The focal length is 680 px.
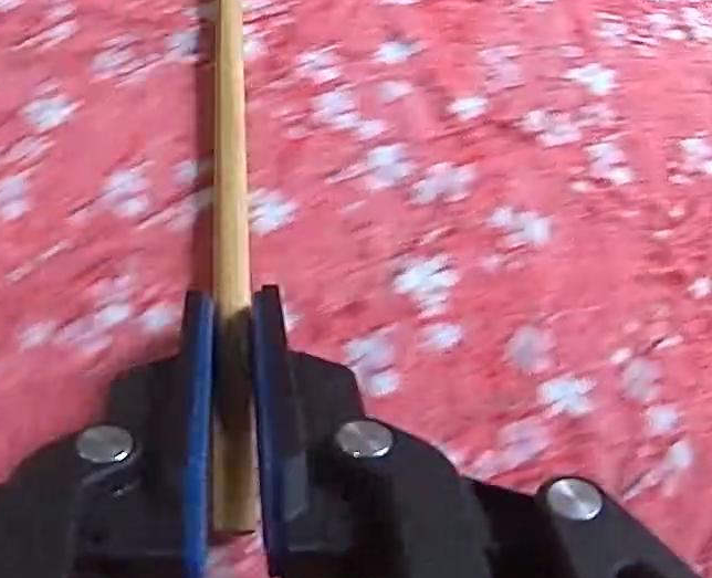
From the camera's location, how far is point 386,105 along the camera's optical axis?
0.507 feet

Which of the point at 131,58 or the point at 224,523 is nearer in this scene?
the point at 224,523

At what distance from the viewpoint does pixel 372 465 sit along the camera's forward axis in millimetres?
81

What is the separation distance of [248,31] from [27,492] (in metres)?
0.13

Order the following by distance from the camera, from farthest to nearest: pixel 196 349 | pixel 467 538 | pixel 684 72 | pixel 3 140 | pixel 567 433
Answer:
1. pixel 684 72
2. pixel 3 140
3. pixel 567 433
4. pixel 196 349
5. pixel 467 538

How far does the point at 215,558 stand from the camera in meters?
0.11

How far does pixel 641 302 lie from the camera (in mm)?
135

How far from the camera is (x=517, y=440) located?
12.1 cm

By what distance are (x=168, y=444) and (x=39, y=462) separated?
0.055ft

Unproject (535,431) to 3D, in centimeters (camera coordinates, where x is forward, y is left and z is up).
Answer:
(12.2, -3.4, -2.7)

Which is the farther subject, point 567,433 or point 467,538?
point 567,433

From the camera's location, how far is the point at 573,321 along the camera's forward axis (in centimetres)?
13.3

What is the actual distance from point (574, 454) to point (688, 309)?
0.04 metres

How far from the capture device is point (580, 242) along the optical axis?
0.461 ft

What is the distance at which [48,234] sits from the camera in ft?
0.44

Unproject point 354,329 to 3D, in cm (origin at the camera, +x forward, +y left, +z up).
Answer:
(12.9, 0.0, -0.8)

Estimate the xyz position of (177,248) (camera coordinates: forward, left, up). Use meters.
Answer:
(0.135, 0.036, 0.008)

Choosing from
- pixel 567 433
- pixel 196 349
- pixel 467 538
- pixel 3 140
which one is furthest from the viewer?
pixel 3 140

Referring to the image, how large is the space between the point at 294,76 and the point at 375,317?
0.07m

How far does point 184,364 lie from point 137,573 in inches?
1.39

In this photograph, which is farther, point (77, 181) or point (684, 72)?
point (684, 72)

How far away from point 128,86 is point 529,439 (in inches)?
4.77

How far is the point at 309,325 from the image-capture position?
12.9 centimetres
